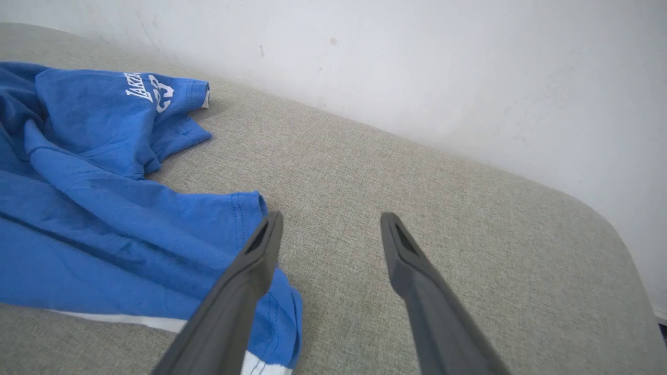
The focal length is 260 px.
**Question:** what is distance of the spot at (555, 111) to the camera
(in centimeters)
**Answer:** Approximately 34 cm

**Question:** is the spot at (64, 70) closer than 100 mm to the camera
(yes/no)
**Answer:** No

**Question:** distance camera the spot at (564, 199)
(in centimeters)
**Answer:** Approximately 32 cm

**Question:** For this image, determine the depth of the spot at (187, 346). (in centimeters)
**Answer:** Approximately 5 cm

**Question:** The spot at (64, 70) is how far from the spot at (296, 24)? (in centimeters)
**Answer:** Approximately 29 cm

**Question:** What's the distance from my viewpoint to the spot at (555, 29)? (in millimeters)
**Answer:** Approximately 281 mm

